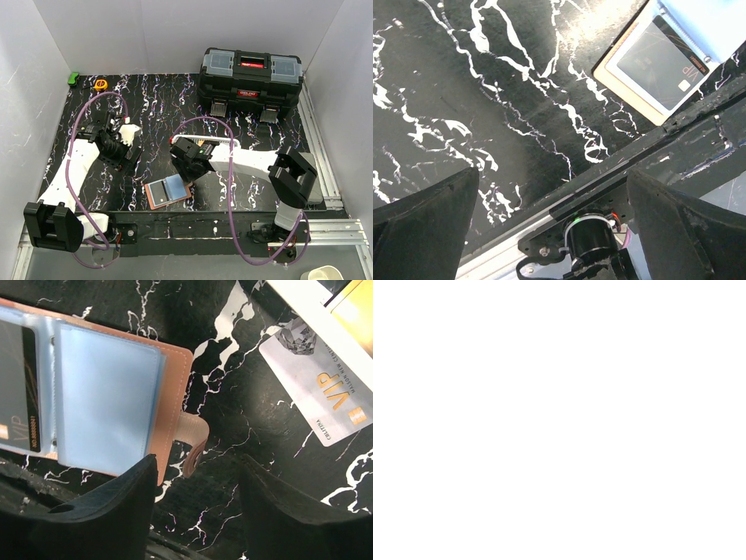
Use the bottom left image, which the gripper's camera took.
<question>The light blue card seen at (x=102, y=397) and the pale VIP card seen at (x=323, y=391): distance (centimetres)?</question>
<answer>about 13.4 centimetres</answer>
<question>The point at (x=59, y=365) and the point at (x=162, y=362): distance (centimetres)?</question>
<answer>about 5.9 centimetres</answer>
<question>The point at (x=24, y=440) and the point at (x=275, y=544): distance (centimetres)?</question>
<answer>about 17.7 centimetres</answer>
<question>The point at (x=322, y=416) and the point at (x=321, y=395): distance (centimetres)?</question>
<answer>about 1.5 centimetres</answer>
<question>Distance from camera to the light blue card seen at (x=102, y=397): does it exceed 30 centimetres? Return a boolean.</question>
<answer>false</answer>
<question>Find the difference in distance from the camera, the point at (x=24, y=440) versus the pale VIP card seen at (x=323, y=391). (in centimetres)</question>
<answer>about 2.6 centimetres</answer>
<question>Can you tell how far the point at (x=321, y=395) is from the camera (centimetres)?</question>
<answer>about 16.1 centimetres</answer>
